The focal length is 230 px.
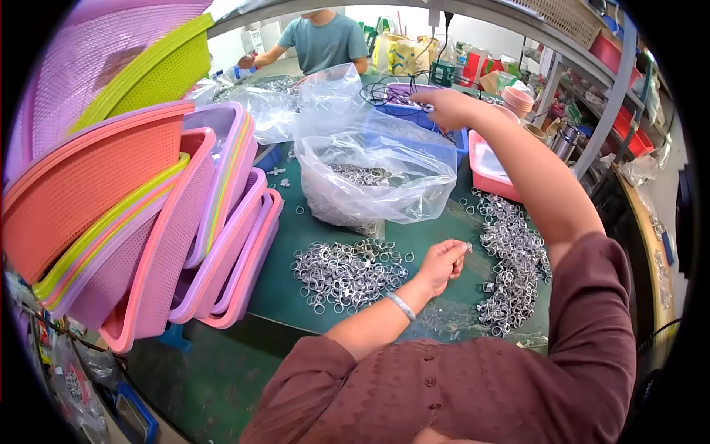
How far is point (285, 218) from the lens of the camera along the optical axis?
1.740 feet

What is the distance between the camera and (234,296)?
329mm

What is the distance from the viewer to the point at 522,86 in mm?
1218

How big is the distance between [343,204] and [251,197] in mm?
148

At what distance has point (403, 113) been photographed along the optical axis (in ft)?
2.167

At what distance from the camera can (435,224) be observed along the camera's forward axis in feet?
1.628

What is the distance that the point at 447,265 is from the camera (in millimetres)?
339

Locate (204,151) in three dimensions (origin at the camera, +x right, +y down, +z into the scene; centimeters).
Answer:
(-16.6, -8.2, 21.7)

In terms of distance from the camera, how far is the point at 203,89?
2.441 ft

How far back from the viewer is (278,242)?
49.1 centimetres

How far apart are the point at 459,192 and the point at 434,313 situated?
31.5 cm

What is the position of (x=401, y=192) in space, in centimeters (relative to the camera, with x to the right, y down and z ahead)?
(8.7, -4.8, 35.6)

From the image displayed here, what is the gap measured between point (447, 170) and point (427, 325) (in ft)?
0.933

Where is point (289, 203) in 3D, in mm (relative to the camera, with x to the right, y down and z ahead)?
(-147, -45, 559)

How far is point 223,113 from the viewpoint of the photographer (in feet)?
0.936

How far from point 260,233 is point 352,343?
0.248 meters

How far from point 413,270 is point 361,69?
3.468ft
